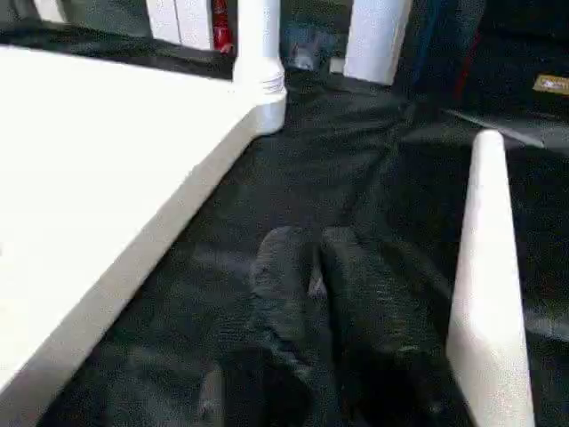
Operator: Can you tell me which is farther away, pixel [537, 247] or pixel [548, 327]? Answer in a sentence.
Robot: The more distant is pixel [537, 247].
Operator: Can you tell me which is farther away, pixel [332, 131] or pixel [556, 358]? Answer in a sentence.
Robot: The more distant is pixel [332, 131].
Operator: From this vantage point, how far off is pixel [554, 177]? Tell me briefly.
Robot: About 313 mm from the camera.
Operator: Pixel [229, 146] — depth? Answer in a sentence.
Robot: That's 281 mm.
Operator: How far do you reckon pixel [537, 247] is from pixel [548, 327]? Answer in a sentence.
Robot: It's about 69 mm.
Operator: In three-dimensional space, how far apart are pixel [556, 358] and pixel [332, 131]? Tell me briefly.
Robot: Somewhere around 257 mm.
